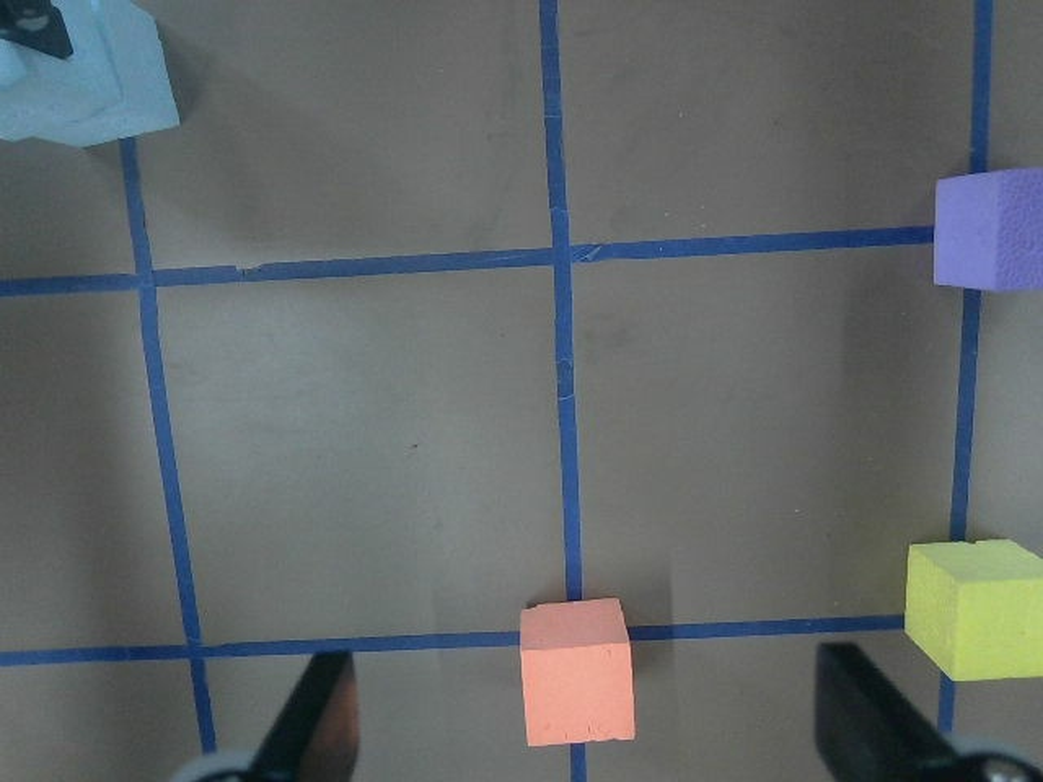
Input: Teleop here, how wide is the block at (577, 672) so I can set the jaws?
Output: Around 6.0 centimeters
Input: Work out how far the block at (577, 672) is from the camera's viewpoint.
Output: Around 42.0 centimeters
